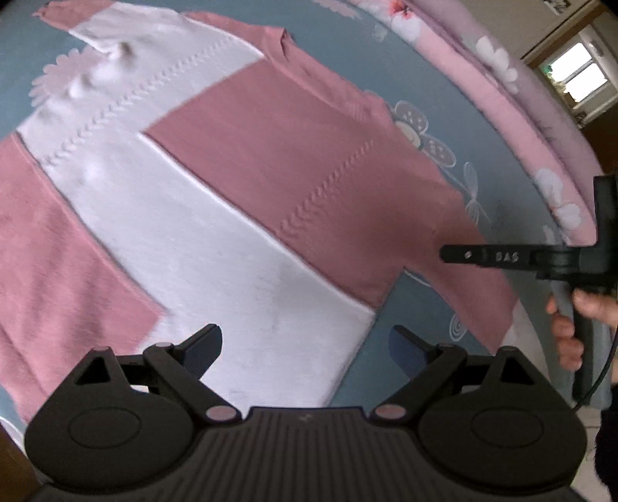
Does the point at x=128, y=421 sit beyond the 10 centimeters mark from the camera? Write 1 for yes and 0 for no.
0
More than 18 centimeters between the camera and the point at x=535, y=307? Write 1 for yes and 0 for no.
1
checking depth order, the point at x=170, y=300 or the point at x=231, y=19 nearer the camera?
the point at x=170, y=300
Camera distance of the point at x=171, y=77?
21.8 centimeters
Along the viewing direction, how far away is the point at x=262, y=357?
17.7 centimeters
Could you work out the distance between the point at x=262, y=357 and the point at x=231, y=19?
41.2 centimeters
I'm wondering how far the point at x=535, y=307 is from the point at x=171, y=77.
58.3 centimeters
Please report the distance between the lens and the point at x=430, y=324.
24.6 centimeters
